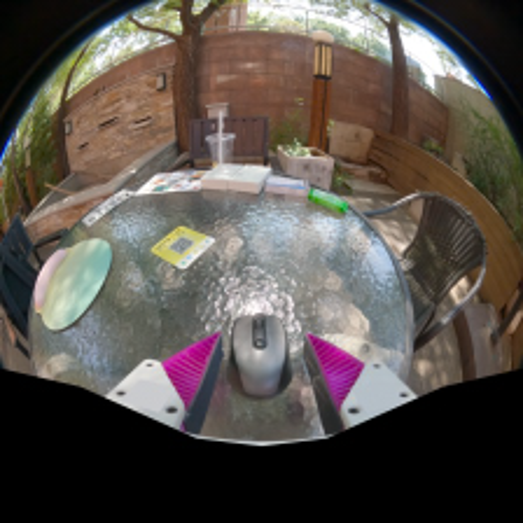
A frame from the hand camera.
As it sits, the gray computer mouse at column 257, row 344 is 3.6 cm tall.
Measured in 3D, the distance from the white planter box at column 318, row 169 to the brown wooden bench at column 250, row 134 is 78.7 cm.
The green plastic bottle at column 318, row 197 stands 2.3 cm high.
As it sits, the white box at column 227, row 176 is 3.1 cm tall.
